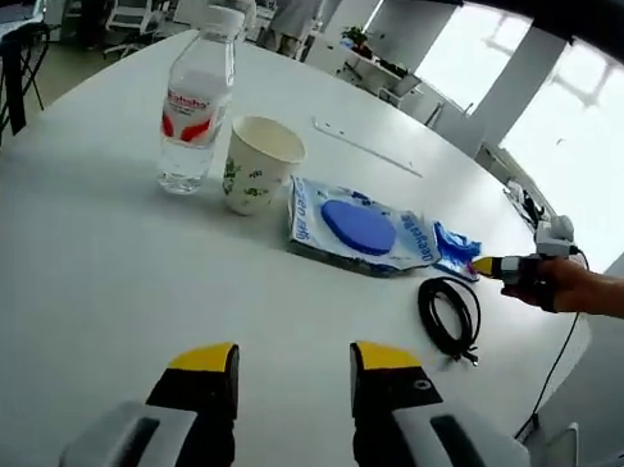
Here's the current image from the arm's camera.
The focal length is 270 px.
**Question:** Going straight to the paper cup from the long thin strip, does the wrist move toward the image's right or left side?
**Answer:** left

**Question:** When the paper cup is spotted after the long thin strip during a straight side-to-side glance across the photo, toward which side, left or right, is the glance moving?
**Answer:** left

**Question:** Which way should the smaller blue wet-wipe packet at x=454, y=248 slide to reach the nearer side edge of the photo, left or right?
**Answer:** right

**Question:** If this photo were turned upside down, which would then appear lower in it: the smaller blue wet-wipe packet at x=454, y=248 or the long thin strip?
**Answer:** the long thin strip

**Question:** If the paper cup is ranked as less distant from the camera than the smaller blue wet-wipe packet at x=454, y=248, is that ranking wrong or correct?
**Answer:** correct

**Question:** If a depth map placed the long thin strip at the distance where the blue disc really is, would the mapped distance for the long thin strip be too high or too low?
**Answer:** too low

